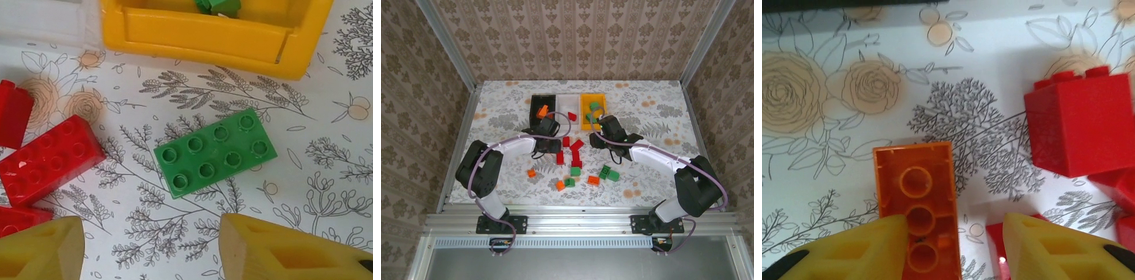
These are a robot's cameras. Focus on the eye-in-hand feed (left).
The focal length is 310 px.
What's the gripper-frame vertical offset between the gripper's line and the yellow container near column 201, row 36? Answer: Up: 3.5 centimeters
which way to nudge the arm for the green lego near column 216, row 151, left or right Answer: Right
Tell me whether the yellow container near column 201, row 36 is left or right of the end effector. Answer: Right
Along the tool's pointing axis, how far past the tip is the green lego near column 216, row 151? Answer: ~8.1 centimeters
